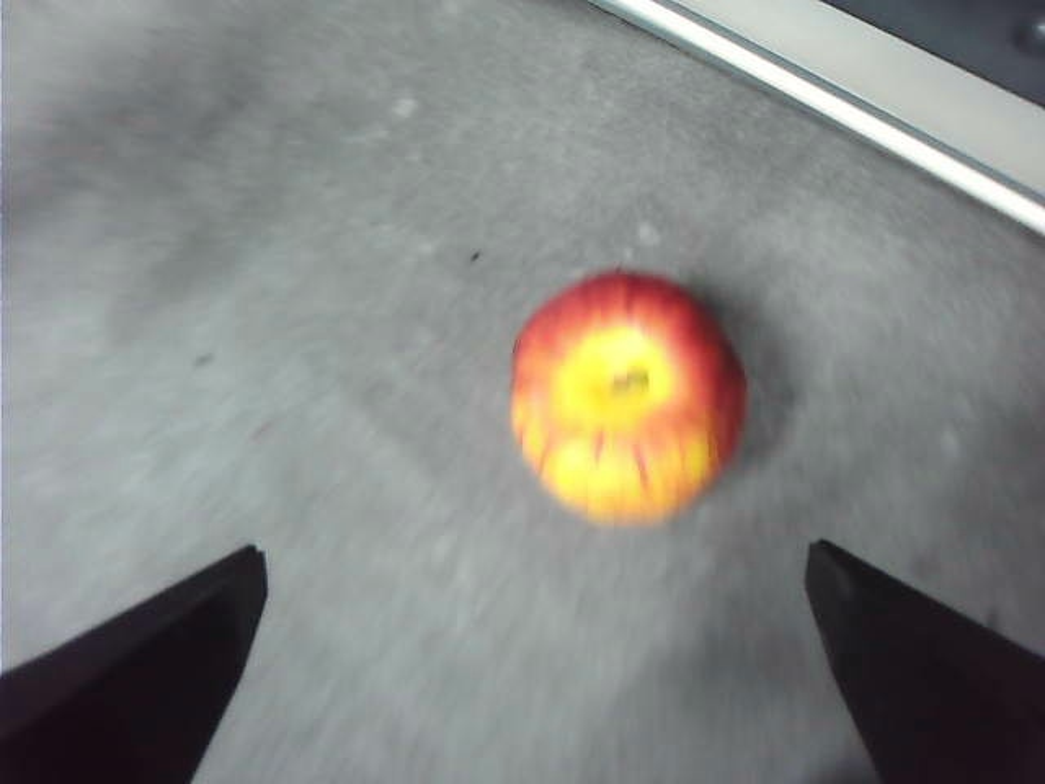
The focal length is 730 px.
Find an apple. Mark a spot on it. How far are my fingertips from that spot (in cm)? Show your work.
Where the fingertips would meet: at (541, 566), depth ~ 12.3 cm
Apple: at (629, 387), depth ~ 20.7 cm
Ahead = object depth - fingertip depth = 20.7 - 12.3 = 8.4 cm
Right of the fingertips ~ 2.5 cm
Down from the fingertips ~ -3.0 cm
Distance = sqrt(ahead**2 + right**2 + down**2) = sqrt(8.4**2 + 2.5**2 + (-3.0)**2) = 9.3 cm
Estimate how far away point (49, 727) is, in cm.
7.6
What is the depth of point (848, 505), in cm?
24.3
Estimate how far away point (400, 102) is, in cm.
32.5
